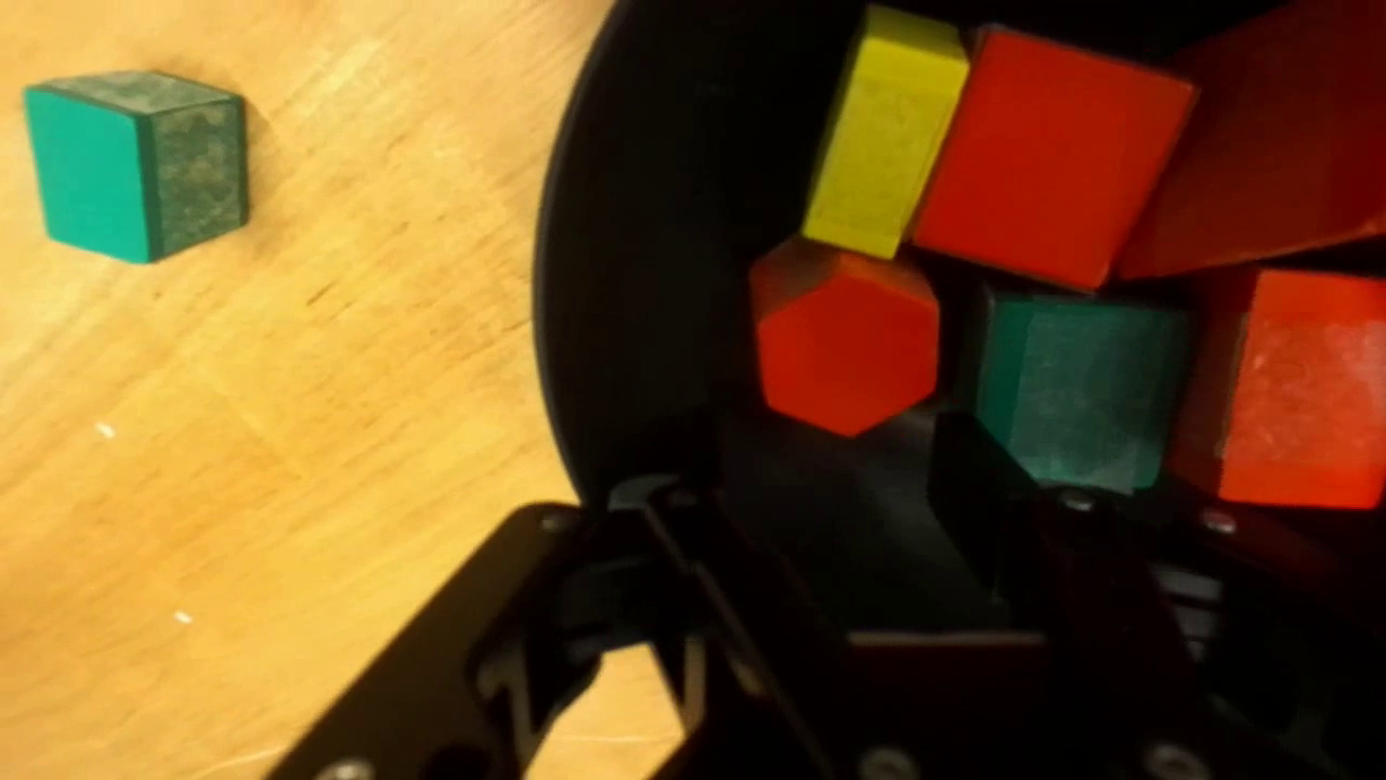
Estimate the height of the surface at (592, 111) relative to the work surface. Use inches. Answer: 2.4 inches
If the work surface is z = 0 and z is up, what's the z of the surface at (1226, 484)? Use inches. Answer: 2.3 inches
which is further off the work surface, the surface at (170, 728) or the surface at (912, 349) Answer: the surface at (912, 349)
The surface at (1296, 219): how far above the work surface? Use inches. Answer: 2.3 inches
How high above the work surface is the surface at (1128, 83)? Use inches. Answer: 1.5 inches
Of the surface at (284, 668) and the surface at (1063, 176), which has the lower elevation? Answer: the surface at (284, 668)
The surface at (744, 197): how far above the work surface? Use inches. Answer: 0.8 inches
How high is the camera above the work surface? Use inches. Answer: 7.1 inches
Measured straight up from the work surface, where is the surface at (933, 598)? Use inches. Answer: 1.4 inches
